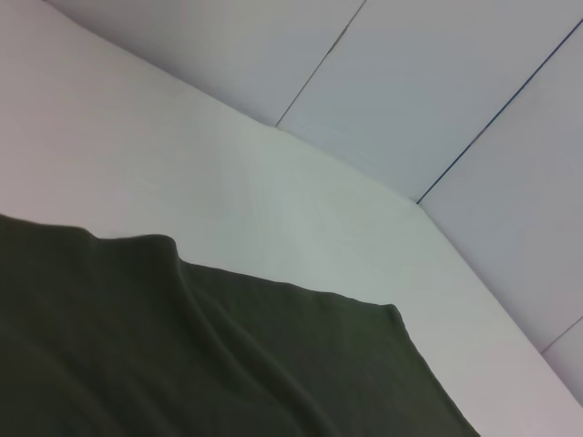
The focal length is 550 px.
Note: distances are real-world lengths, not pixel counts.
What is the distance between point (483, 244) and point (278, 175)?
467mm

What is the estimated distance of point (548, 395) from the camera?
752 millimetres

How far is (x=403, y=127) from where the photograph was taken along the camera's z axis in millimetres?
1023

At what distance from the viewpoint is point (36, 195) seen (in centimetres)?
41.3

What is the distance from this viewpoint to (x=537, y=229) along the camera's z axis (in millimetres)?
957

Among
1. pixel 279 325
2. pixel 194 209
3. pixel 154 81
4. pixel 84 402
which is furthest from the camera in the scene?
pixel 154 81

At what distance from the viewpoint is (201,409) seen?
0.329 metres

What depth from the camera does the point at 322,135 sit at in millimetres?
976

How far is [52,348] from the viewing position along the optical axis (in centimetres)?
31.2

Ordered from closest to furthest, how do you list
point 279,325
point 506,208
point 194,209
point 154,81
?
point 279,325 < point 194,209 < point 154,81 < point 506,208

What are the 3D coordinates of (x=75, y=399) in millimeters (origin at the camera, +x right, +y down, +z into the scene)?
(-108, 91, 288)

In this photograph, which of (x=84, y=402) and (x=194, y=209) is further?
(x=194, y=209)

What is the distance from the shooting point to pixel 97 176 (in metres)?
0.483

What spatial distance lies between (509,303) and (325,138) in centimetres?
42.7

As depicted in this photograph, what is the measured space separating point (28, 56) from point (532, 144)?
827mm

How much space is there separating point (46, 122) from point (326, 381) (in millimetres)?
334

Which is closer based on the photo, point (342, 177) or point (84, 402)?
point (84, 402)

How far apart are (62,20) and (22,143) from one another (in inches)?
12.84

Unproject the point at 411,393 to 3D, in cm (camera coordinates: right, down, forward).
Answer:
(11.6, 15.9, 51.6)

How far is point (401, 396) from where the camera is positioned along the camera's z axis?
1.643 ft

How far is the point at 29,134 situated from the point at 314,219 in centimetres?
36.2

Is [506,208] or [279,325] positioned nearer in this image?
[279,325]

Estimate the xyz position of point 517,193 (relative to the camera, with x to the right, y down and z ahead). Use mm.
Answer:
(416, -52, 1002)
